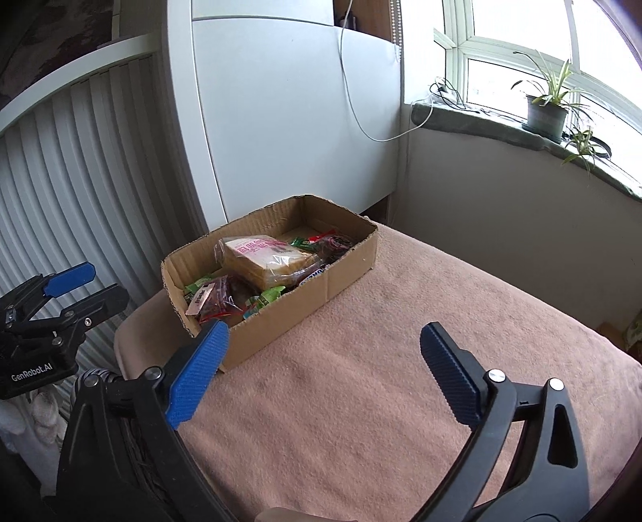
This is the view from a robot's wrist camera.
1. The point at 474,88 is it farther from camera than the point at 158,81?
Yes
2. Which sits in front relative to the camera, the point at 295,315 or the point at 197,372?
The point at 197,372
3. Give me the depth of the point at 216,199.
364 mm
